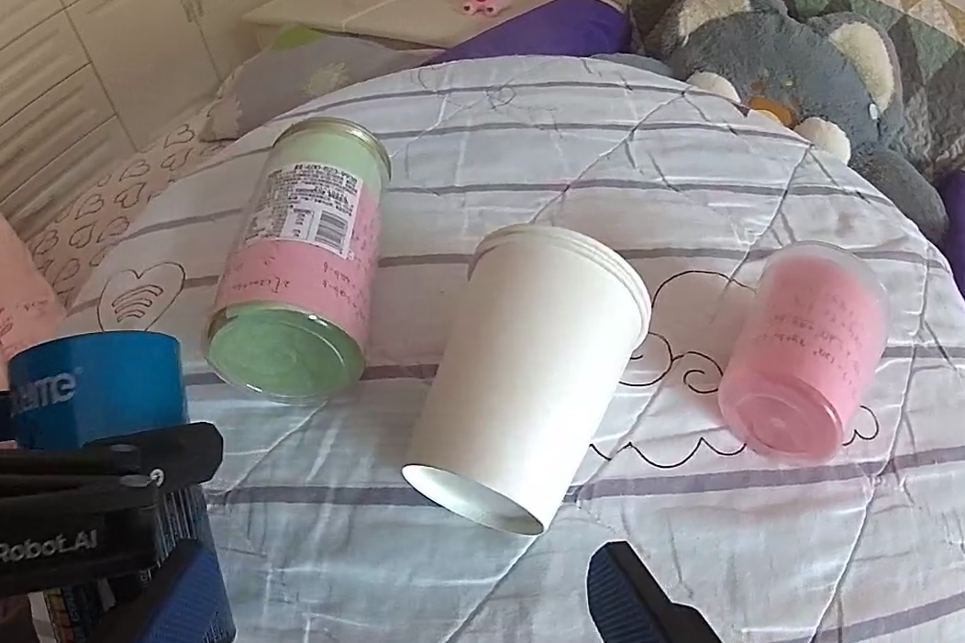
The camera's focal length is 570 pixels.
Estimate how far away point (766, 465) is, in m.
0.19
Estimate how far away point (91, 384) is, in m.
0.15
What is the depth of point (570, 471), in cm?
17.5
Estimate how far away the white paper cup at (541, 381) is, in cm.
19.3
